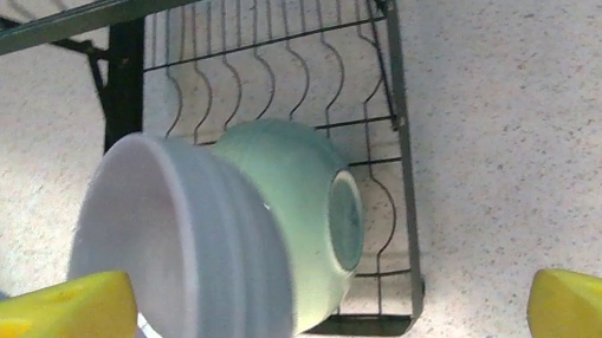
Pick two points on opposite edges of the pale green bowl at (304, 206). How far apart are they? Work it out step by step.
Actual span ~ 13.0 cm
Edge pixels: (263, 119), (344, 295)
Apparent span = sqrt((344 - 263)**2 + (295 - 119)**2) = 194 px
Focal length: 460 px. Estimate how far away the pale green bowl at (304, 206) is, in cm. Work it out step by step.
Depth = focal length * actual span / apparent span = 460 * 13.0 / 194 = 30.8 cm
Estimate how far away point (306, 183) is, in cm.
28.9
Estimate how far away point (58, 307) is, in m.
0.074
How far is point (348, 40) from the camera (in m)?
0.442
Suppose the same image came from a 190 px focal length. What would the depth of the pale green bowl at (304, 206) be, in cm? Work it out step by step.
Depth = focal length * actual span / apparent span = 190 * 13.0 / 194 = 12.7 cm
